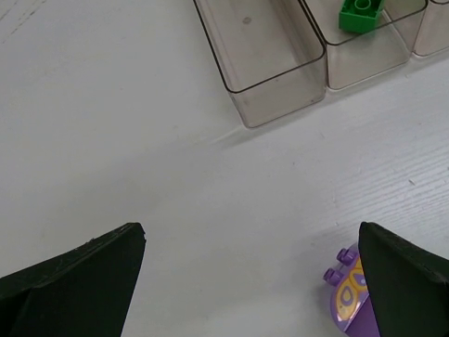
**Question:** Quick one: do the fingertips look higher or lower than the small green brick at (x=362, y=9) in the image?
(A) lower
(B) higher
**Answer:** (A) lower

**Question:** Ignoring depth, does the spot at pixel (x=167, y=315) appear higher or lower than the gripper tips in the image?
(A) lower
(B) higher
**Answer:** (A) lower

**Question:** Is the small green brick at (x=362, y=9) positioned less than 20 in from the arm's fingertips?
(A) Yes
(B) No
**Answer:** (A) Yes

